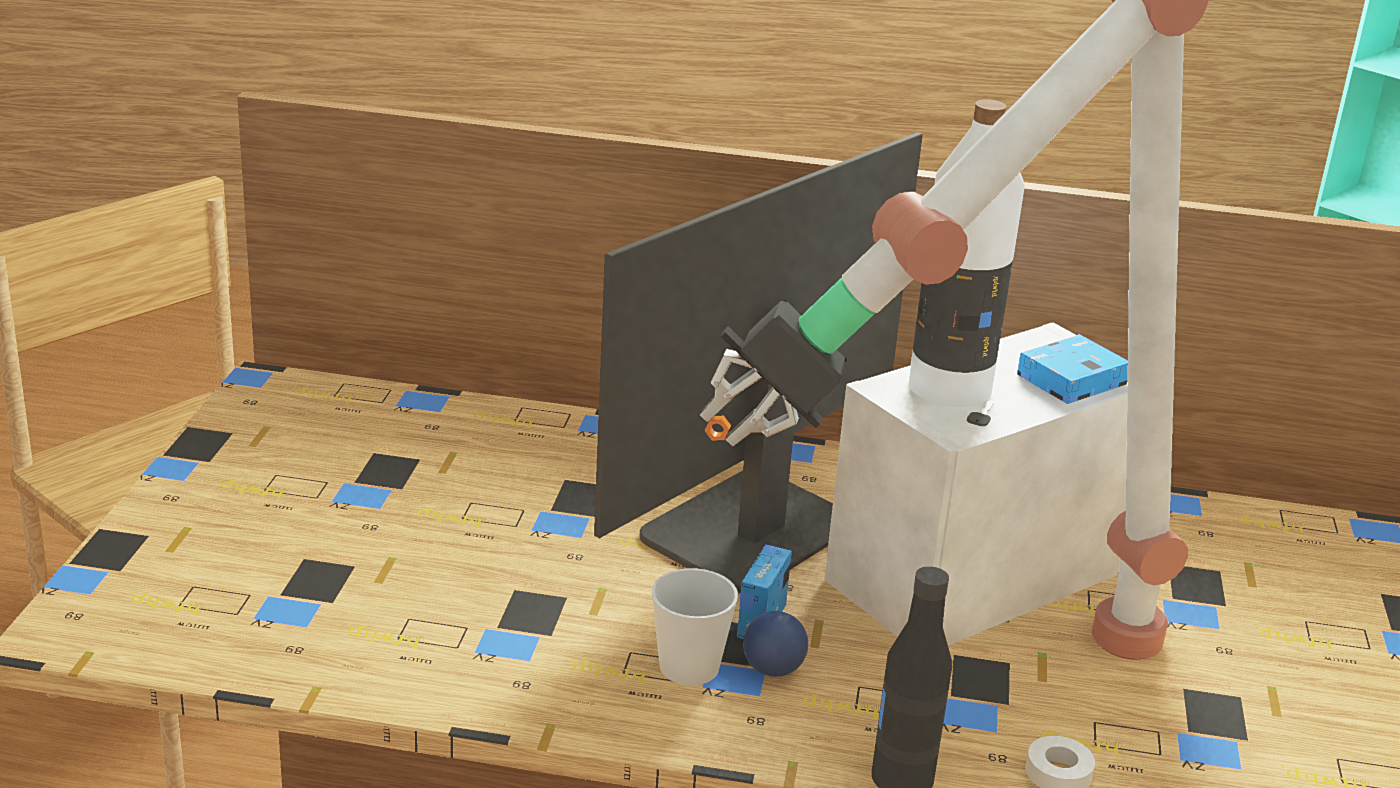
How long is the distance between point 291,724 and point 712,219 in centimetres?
64.7

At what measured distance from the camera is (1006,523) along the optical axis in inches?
73.39

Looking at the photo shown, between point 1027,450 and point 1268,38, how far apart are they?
9.654 ft

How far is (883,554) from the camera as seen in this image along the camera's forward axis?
1.890m

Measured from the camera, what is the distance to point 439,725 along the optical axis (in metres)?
1.731

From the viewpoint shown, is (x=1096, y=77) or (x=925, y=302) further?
(x=925, y=302)

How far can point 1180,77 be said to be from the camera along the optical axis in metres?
1.575

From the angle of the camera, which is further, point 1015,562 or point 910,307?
point 910,307

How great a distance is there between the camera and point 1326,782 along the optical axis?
5.697 feet

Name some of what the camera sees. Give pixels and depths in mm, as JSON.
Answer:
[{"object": "nut", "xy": [723, 423], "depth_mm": 1583}, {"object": "ball", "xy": [775, 643], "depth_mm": 1791}]

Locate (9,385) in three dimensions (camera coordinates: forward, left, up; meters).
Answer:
(2.781, 1.072, 0.013)

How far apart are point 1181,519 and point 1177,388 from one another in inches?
7.04

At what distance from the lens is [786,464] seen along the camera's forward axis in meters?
2.020

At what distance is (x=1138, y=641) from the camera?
187.8cm

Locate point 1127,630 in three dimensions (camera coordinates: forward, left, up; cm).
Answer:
(188.0, -44.9, -24.8)

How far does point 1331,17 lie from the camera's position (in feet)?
14.400

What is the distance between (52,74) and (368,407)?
2.529 m

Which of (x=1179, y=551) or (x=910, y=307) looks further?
(x=910, y=307)
